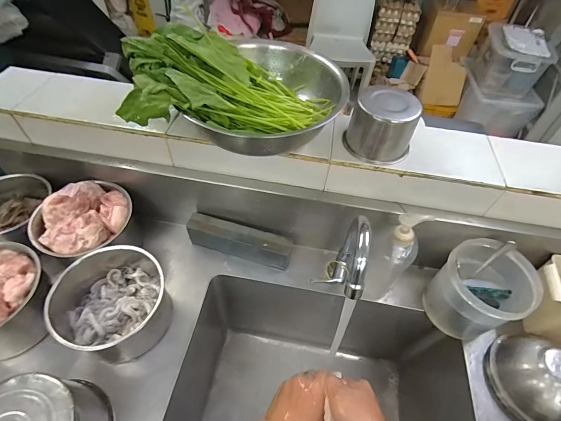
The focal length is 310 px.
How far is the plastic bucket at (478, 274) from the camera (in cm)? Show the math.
Edges: (424, 310), (533, 265)
Real size ~ 22.1 cm
Size in the image = sqrt((533 - 424)**2 + (310 - 265)**2) = 118 px
Depth = focal length * real size / size in the image = 310 * 22.1 / 118 = 58.1 cm
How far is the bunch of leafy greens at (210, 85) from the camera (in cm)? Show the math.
Edges: (129, 92), (333, 107)
Real size ~ 34.9 cm
Size in the image = sqrt((333 - 129)**2 + (107 - 92)**2) = 205 px
Depth = focal length * real size / size in the image = 310 * 34.9 / 205 = 52.8 cm
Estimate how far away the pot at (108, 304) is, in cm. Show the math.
Edges: (43, 306), (172, 306)
Real size ~ 23.0 cm
Size in the image = 172 - 43 = 129 px
Depth = focal length * real size / size in the image = 310 * 23.0 / 129 = 55.3 cm
